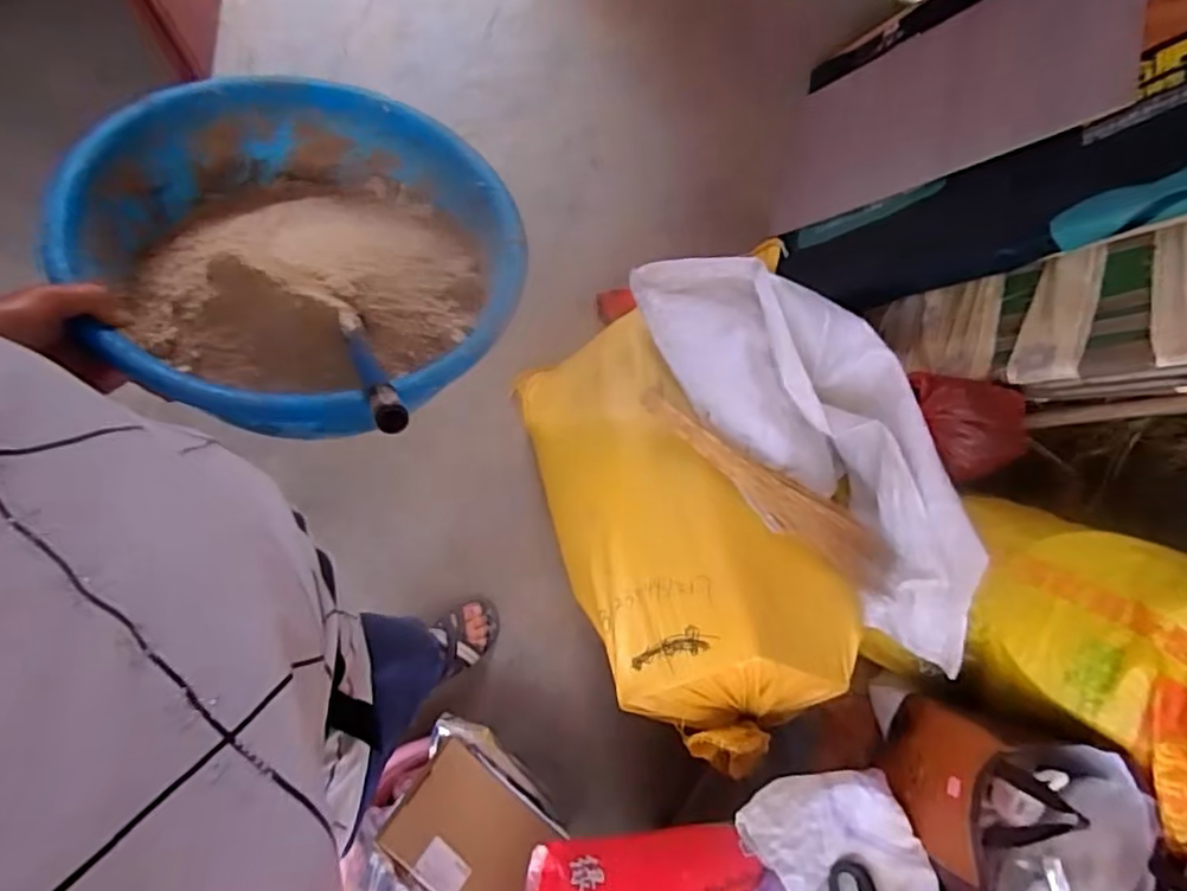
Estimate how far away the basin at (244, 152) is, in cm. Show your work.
Opposite edges: (39, 253), (527, 253)
Real span ≈ 43.5 cm
Apparent span = 527 - 39 = 488 px
Focal length ≈ 730 px
Depth = focal length × real span / apparent span = 730 × 43.5 / 488 = 65.1 cm
